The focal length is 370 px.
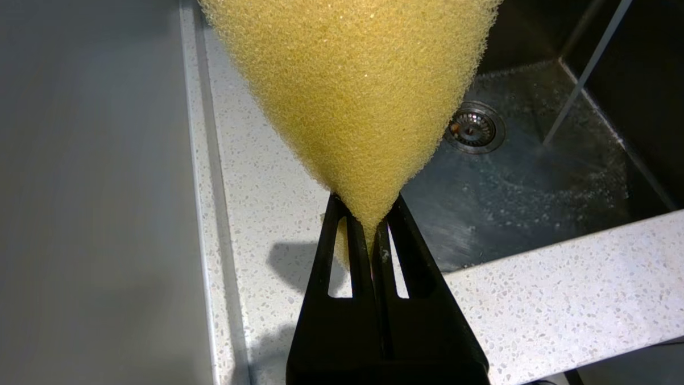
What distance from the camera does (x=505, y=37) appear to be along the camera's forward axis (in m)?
0.688

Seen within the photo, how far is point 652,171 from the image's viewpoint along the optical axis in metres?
0.598

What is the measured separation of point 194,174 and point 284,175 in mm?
89

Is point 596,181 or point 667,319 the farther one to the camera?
point 596,181

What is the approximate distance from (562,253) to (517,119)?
41.9 centimetres

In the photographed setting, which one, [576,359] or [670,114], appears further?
[670,114]

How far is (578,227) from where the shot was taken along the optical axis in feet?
1.917

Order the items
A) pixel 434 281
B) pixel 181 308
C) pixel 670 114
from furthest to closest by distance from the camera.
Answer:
pixel 670 114
pixel 181 308
pixel 434 281

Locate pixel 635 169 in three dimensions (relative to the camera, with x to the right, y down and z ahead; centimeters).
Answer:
(48.8, -3.8, 61.7)

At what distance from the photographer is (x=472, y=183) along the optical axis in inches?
24.53

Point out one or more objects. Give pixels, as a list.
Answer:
- yellow sponge [351, 81]

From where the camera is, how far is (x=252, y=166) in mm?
384

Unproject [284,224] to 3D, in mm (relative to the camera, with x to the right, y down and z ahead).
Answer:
(-56, 31, 354)

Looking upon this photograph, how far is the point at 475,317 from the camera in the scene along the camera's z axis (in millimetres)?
310

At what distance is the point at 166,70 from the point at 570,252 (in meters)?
0.402

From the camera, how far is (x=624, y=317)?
0.311m

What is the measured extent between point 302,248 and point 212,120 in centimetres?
17.4

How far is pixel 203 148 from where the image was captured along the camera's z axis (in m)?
0.344
